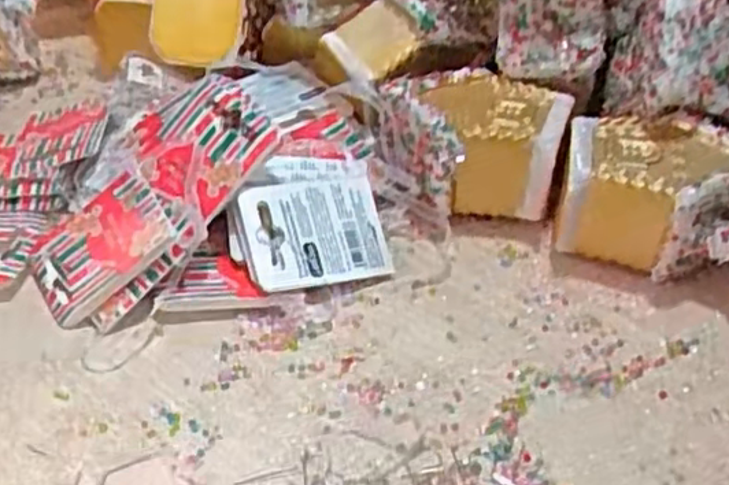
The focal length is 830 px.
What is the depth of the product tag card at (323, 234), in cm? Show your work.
Opposite edges: (239, 242), (381, 222)
True size ≈ 5.8 cm
Size in the image = sqrt((381 - 239)^2 + (242 - 222)^2) = 143 px
Depth = focal length * true size / size in the image = 830 * 5.8 / 143 = 33.7 cm
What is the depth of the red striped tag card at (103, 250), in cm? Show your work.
Opposite edges: (43, 301), (157, 196)
True size ≈ 6.1 cm
Size in the image = sqrt((157 - 43)^2 + (301 - 196)^2) = 155 px
Depth = focal length * true size / size in the image = 830 * 6.1 / 155 = 32.7 cm
